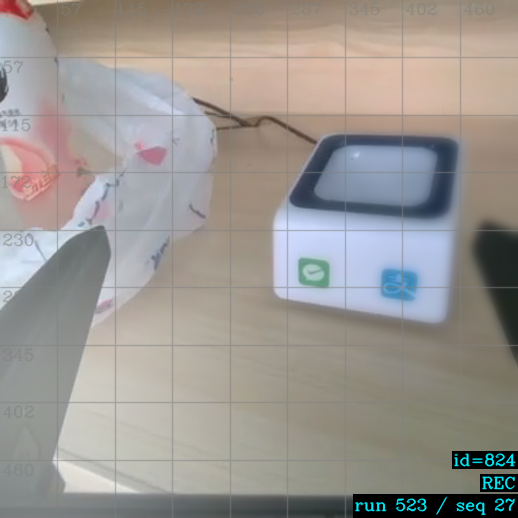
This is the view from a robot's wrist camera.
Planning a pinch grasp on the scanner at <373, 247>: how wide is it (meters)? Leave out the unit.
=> 0.095
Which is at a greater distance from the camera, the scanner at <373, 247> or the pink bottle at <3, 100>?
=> pink bottle
